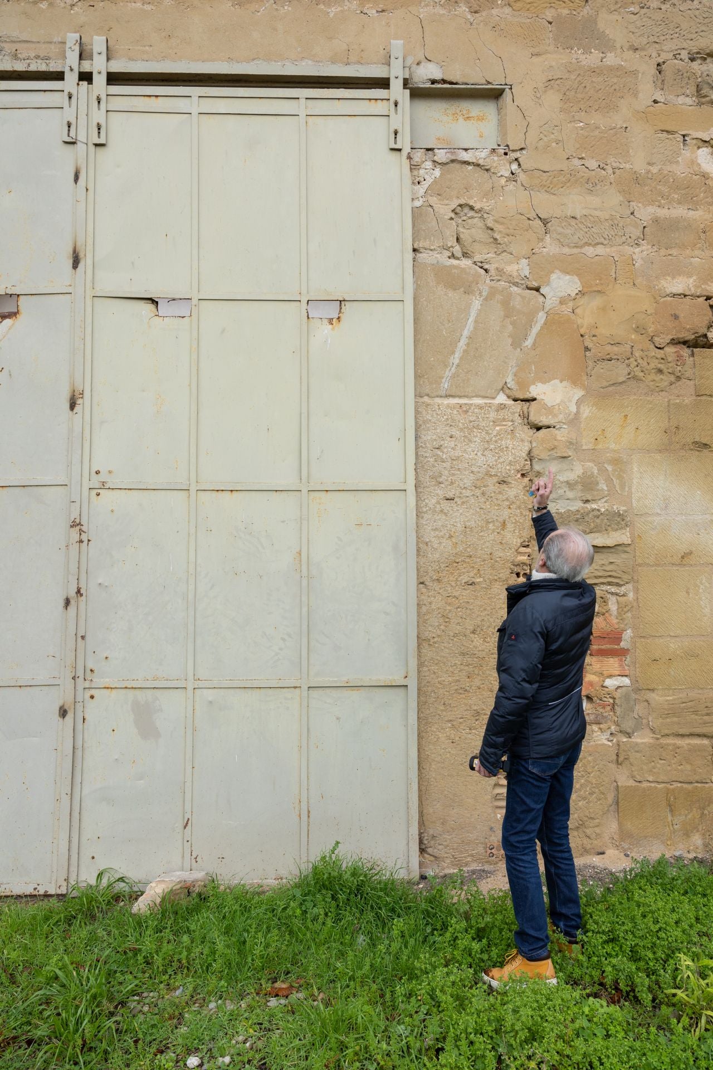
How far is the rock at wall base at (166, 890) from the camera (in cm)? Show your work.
Endpoints: (132, 906), (209, 875)
Real size ≈ 35.7 cm
Size in pixels = √((209 − 132)² + (906 − 875)²) = 83 px
Focal length ≈ 740 px
Depth = focal length × real size ÷ size in pixels = 740 × 35.7 ÷ 83 = 318.3 cm
